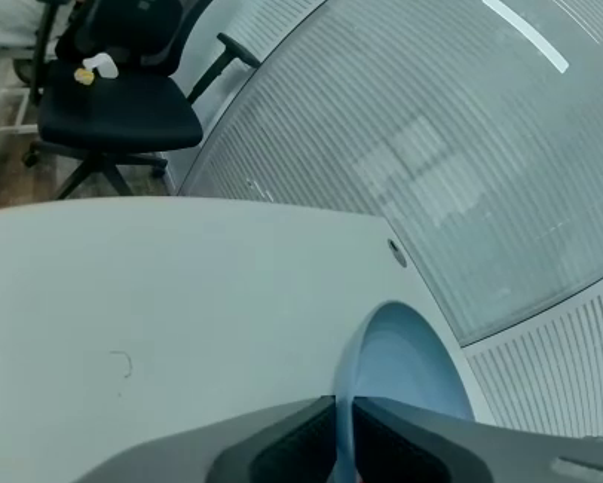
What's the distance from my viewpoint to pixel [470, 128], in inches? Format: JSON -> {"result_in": 16.6}
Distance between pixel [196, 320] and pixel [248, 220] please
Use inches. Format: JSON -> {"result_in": 3.4}
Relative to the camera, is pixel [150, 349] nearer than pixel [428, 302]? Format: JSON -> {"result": true}
